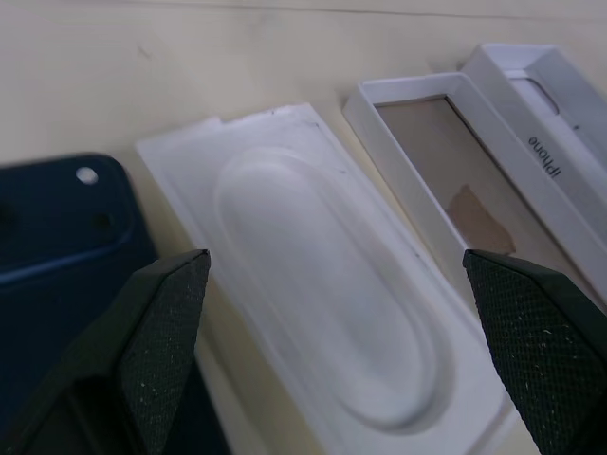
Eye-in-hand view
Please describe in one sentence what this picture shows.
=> The picture shows white phone packaging, including an open box and a tray with a rounded recess, beside a dark blue object on a pale surface, with two dark gripper fingers at the lower edges.
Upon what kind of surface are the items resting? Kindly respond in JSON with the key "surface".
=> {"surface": "a pale, cream-coloured flat surface"}
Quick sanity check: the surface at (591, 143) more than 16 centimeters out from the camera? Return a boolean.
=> true
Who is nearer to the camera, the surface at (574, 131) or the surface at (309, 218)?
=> the surface at (309, 218)
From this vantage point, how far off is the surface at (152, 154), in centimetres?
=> roughly 15.9 centimeters
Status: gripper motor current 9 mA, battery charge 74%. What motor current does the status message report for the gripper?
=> The reported gripper motor current is 9 mA.
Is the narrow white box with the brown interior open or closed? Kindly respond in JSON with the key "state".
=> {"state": "open"}
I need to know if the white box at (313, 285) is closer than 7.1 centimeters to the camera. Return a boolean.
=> false
